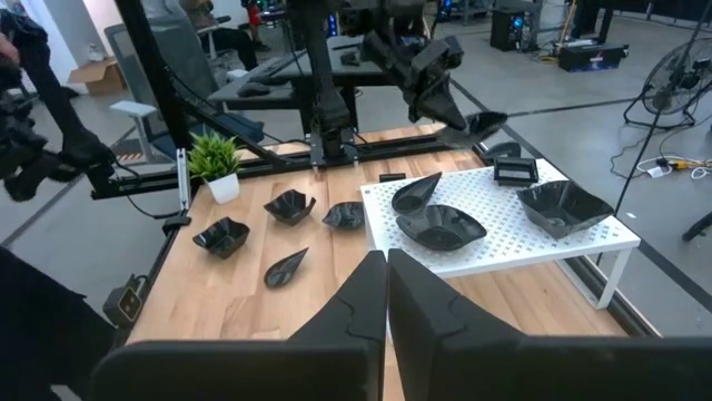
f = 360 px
For a two-finger grasp, how wide is the small square black dish @ (562, 207)? Answer: 91 millimetres
